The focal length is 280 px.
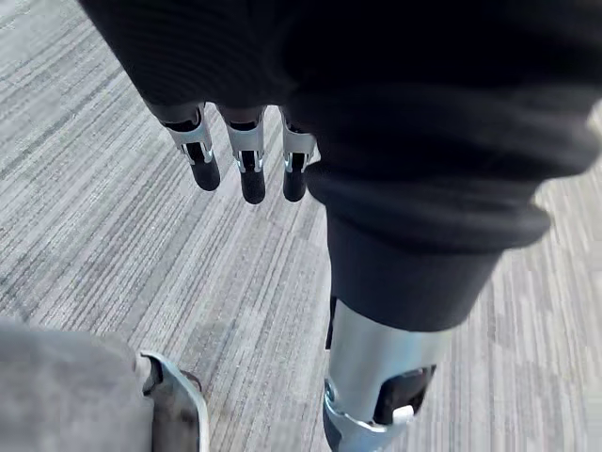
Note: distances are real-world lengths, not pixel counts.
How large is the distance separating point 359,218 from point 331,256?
2.0 centimetres

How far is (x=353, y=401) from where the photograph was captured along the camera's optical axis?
0.091 m

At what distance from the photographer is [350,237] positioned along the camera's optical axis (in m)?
0.068

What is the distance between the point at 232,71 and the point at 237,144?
0.080 m

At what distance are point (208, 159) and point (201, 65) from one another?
0.284 ft

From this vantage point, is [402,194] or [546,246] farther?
[546,246]

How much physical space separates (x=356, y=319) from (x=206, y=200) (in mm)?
402

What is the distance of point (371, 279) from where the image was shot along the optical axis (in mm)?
69

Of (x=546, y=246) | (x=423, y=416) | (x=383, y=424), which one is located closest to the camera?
(x=383, y=424)

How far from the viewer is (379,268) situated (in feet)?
0.218

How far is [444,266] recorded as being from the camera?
6.2 cm

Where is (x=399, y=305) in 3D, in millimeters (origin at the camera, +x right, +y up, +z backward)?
(22, -17, -68)

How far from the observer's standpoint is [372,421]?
93 mm

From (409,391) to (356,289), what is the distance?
4.1 cm

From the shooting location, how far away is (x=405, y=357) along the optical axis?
3.03 inches

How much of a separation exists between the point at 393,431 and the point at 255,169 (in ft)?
0.448

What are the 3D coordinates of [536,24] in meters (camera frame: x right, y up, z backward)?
(0.032, 0.029, -0.040)

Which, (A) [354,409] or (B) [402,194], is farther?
(A) [354,409]

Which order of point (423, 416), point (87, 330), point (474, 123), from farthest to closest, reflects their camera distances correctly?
1. point (423, 416)
2. point (87, 330)
3. point (474, 123)

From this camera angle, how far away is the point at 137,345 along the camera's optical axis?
318 millimetres

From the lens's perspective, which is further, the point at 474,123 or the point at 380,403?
the point at 380,403

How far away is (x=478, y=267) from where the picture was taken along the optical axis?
0.211 ft

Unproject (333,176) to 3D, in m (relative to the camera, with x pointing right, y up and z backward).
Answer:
(0.006, 0.013, -0.065)
